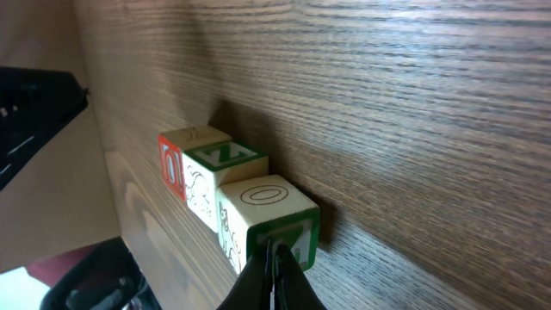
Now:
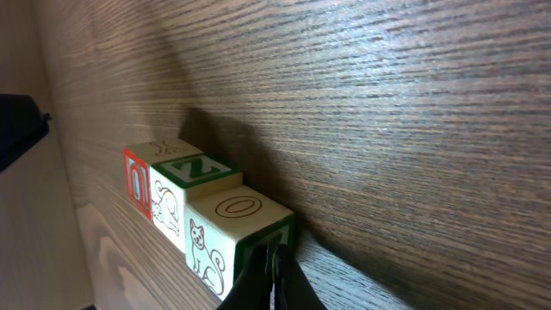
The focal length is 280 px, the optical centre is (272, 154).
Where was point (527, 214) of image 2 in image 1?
[486, 249]
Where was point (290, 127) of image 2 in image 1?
[302, 128]
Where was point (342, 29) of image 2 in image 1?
[359, 52]
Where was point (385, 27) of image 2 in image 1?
[397, 60]
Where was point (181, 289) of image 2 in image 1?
[196, 241]
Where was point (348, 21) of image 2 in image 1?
[366, 46]
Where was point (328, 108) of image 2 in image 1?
[337, 121]
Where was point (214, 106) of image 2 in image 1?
[235, 92]
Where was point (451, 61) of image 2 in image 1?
[449, 108]
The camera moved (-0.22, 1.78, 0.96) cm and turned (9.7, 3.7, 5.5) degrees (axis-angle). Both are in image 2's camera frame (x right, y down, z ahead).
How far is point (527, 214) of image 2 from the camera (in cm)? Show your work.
Match in image 1: (486, 249)
Lens distortion: small
Corrected for the turn = (486, 249) rotated by (-9.7, -3.7, -5.5) degrees = (482, 278)
Shift in y = 278 − 214 = 64 px
Pixels from centre = 278 − 154 = 124 px
Depth = (focal length × move down − pixels from centre × move ahead) ÷ shift = (280 × 1.78 − 124 × 0.96) ÷ 64 = (498.4 − 119.04) ÷ 64 = 379.36 ÷ 64 = 5.9 cm
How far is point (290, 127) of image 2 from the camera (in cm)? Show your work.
Match in image 1: (302, 128)
Lens distortion: small
Corrected for the turn = (302, 128) rotated by (-9.7, -3.7, -5.5) degrees = (283, 174)
Shift in y = 174 − 127 = 47 px
Pixels from centre = 174 − 154 = 20 px
Depth = (focal length × move down − pixels from centre × move ahead) ÷ shift = (280 × 1.78 − 20 × 0.96) ÷ 47 = (498.4 − 19.2) ÷ 47 = 479.2 ÷ 47 = 10.2 cm
